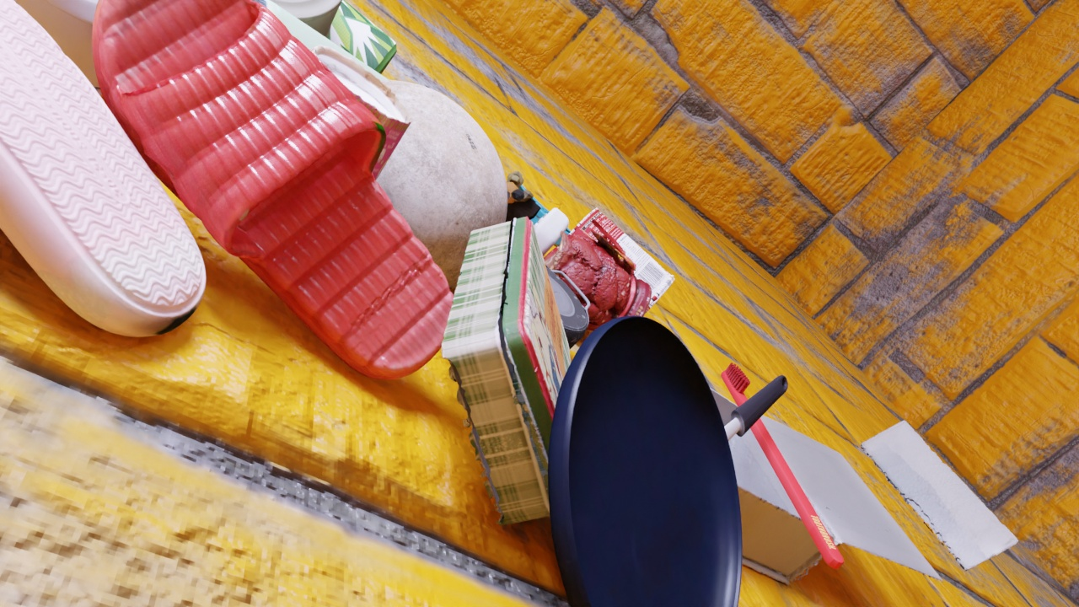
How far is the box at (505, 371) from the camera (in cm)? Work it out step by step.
Endpoints: (466, 246), (548, 517)
Physical size: about 17.1 cm
Size in pixels = sqrt((548 - 466)^2 + (517 - 246)^2) = 283 px
Focal length: about 770 px
Distance = focal length * physical size / size in pixels = 770 * 17.1 / 283 = 46.5 cm
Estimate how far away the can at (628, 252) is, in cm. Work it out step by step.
Endpoints: (586, 215), (664, 293)
Physical size: about 12.3 cm
Size in pixels = sqrt((664 - 586)^2 + (293 - 215)^2) = 110 px
Distance = focal length * physical size / size in pixels = 770 * 12.3 / 110 = 86.1 cm
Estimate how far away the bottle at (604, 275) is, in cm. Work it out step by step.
Endpoints: (576, 228), (628, 315)
Physical size: about 9.8 cm
Size in pixels = sqrt((628 - 576)^2 + (315 - 228)^2) = 101 px
Distance = focal length * physical size / size in pixels = 770 * 9.8 / 101 = 74.7 cm
